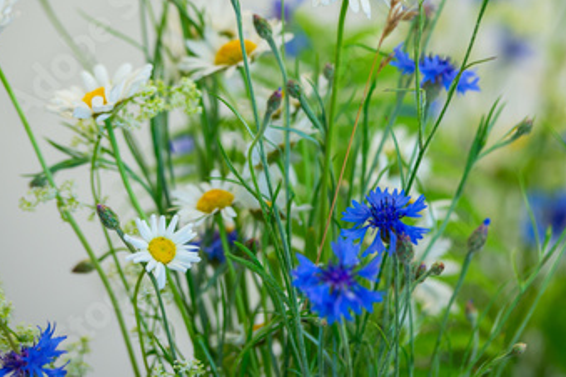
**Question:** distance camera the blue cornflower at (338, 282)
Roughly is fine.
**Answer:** 386 mm

